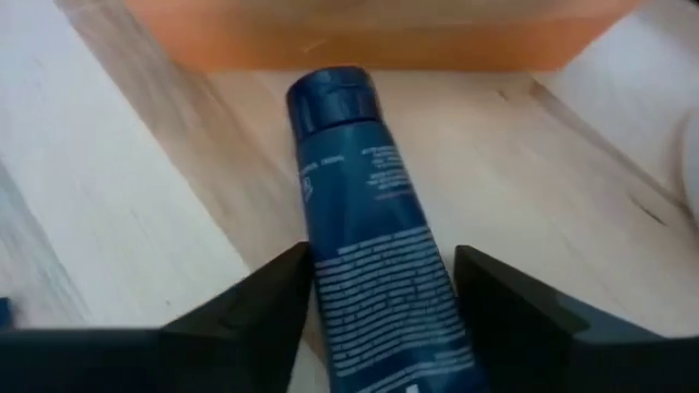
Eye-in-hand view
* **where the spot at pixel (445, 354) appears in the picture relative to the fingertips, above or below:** below
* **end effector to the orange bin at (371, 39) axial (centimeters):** 4.1
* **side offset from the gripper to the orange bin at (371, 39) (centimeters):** left by 0.3
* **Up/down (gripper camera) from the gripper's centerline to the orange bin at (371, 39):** up
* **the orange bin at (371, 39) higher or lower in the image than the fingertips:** higher
